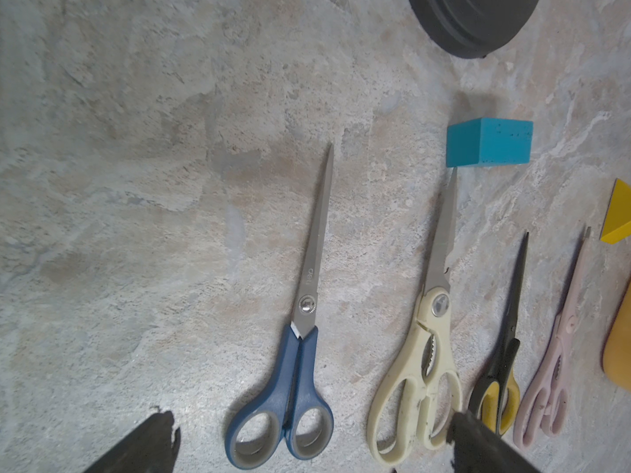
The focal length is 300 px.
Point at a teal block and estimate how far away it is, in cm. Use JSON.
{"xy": [483, 141], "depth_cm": 17.5}
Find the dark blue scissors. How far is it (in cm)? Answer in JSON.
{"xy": [288, 396], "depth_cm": 17.0}
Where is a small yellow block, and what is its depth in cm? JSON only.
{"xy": [630, 214], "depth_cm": 28.4}
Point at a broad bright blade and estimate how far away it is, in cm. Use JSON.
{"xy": [306, 293], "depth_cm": 16.5}
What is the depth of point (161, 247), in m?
0.136
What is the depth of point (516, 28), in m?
0.183
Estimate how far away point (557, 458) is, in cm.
34.4
